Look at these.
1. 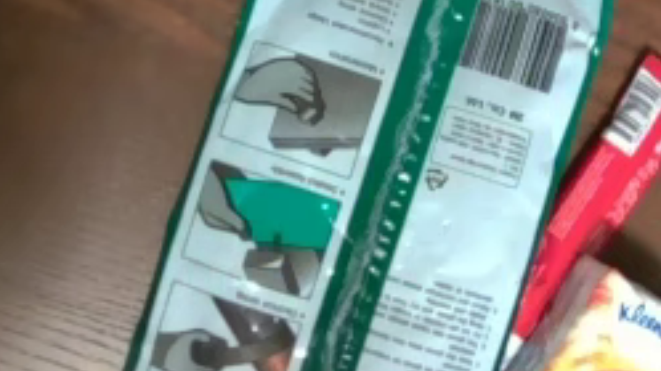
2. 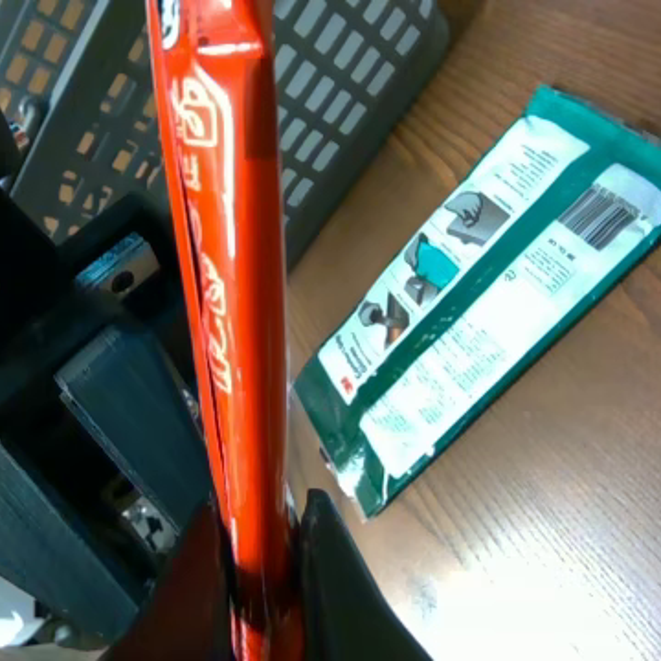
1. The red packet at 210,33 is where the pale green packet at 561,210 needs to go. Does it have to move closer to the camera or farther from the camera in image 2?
closer
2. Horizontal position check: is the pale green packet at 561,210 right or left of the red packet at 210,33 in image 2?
right
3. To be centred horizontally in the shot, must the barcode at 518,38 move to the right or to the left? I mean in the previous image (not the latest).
left
